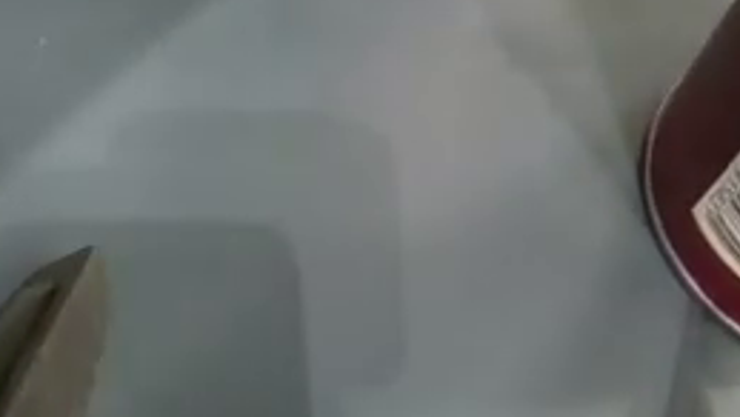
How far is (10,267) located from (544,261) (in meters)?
0.083

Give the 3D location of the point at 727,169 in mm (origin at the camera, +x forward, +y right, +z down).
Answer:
(134, 51, -5)

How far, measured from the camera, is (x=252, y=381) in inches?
5.42

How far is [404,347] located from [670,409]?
4.1 centimetres

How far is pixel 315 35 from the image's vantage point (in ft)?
0.555

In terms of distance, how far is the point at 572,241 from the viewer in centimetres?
15.1

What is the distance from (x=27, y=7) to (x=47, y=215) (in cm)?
4.1

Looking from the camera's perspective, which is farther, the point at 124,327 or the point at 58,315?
the point at 124,327

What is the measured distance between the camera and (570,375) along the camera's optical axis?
0.140 metres

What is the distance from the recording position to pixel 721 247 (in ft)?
0.455

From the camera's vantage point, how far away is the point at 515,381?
13.9cm

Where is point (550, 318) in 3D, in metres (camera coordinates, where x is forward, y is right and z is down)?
(0.145, 0.028, 0.017)

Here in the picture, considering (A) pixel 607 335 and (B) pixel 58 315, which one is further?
(A) pixel 607 335

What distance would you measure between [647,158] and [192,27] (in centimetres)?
8.1

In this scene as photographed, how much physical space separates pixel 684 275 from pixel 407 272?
1.74 inches

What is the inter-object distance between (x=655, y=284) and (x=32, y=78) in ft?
0.354

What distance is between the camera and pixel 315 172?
15.6 cm

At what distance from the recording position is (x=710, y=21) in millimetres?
175

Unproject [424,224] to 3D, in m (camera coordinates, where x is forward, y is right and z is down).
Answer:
(0.152, 0.009, 0.003)

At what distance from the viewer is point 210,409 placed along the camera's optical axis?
0.135 meters

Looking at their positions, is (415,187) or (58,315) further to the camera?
(415,187)
